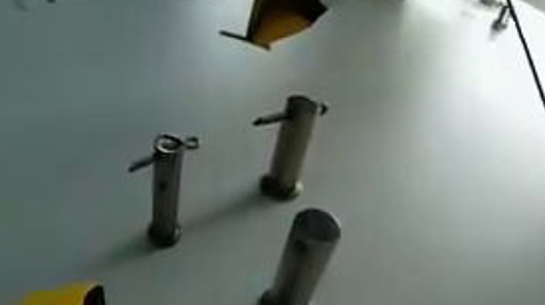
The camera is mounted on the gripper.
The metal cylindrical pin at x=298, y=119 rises 0.06m from the tabletop.
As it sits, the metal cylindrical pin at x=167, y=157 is 0.06m tall.
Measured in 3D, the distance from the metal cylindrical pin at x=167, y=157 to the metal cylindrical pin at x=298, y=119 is 0.08m.
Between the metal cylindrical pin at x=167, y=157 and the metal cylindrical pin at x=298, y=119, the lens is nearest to the metal cylindrical pin at x=167, y=157.
